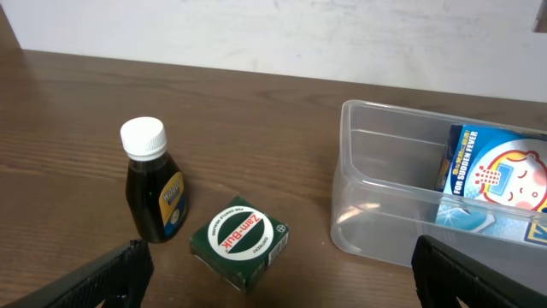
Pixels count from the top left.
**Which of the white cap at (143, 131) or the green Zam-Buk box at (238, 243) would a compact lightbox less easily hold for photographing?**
the green Zam-Buk box

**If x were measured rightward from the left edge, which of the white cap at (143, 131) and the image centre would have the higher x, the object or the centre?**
the centre

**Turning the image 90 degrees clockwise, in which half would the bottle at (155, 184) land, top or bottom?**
top

